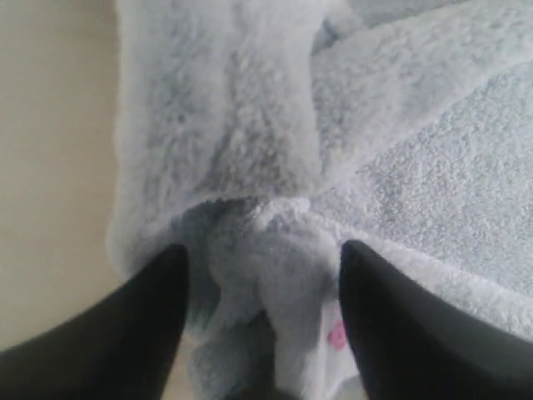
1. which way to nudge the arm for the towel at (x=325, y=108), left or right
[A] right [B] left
A
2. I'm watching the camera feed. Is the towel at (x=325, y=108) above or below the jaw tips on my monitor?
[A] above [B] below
A
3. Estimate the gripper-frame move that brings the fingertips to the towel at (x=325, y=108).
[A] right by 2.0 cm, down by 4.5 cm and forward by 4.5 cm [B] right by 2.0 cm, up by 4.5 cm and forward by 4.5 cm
B
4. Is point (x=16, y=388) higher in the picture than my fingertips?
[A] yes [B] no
B
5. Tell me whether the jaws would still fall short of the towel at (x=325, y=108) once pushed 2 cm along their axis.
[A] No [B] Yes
B
